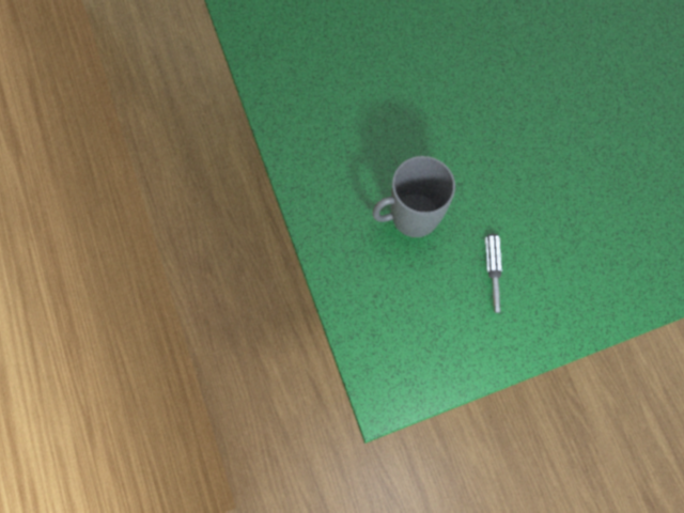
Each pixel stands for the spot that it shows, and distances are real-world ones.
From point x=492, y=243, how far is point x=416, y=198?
0.135 metres.
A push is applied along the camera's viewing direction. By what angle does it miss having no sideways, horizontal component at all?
18°.
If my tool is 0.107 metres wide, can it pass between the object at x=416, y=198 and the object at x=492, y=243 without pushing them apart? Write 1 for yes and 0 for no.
0
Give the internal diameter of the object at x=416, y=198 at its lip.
0.081 metres.
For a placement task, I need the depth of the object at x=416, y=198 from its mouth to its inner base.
0.113 metres.
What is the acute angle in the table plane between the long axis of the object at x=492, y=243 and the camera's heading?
1°.
